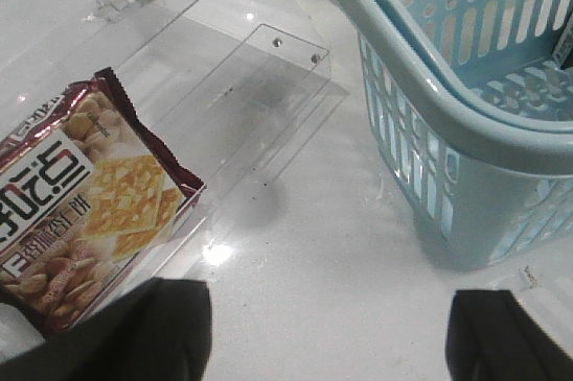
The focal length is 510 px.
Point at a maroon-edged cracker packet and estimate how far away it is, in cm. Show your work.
Location: (94, 188)
Edge pixels: (12, 132), (130, 266)
Size in the image = √((130 - 12)² + (266 - 132)²) = 179 px
Actual size ≈ 11.4 cm
Depth = focal length × actual size / size in the image = 510 × 11.4 / 179 = 32.5 cm
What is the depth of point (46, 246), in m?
0.31
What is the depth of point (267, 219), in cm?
40.6
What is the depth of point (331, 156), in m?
0.44
